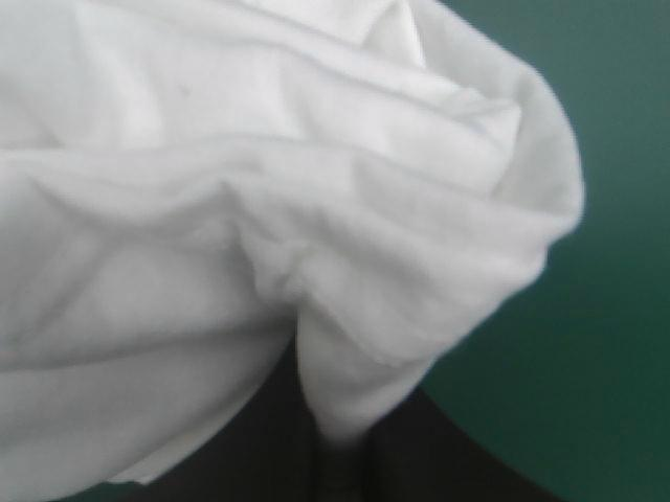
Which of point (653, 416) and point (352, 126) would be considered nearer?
point (352, 126)

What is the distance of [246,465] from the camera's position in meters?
0.066

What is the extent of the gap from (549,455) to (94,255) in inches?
5.14

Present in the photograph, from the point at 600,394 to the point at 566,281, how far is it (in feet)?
0.120

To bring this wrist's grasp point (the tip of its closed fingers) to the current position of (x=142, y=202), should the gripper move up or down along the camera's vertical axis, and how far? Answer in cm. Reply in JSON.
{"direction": "up", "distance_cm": 3.7}

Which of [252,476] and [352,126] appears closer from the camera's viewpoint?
[252,476]

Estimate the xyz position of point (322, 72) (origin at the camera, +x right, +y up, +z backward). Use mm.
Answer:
(-2, 33, -112)

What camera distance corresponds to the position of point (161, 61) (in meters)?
0.113

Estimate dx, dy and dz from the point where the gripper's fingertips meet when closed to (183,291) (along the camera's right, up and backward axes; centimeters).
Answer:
(-3.3, 1.8, 1.2)

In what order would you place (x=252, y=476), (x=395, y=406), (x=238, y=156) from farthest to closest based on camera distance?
(x=238, y=156), (x=395, y=406), (x=252, y=476)

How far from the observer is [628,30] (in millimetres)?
105

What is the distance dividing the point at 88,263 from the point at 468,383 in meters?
0.098

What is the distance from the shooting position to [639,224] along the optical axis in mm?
120

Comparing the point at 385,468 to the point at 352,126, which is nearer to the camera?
the point at 385,468

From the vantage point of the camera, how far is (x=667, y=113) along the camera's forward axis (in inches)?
4.34

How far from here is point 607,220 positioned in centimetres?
12.0

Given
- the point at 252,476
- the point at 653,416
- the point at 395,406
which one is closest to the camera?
the point at 252,476

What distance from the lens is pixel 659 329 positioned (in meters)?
0.131

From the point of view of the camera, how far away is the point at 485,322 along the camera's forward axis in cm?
13.1

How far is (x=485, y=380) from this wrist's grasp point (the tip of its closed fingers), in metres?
0.042

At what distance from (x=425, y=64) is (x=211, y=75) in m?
0.047

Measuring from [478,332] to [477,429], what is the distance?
0.031 meters

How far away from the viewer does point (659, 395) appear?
139mm

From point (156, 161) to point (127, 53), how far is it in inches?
0.98

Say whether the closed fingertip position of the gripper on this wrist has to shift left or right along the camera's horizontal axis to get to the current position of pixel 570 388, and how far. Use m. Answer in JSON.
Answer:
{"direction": "right", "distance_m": 0.061}

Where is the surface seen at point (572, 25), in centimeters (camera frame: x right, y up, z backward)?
(4.8, 4.0, -10.5)

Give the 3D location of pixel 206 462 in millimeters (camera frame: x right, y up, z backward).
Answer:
(-16, -30, -67)
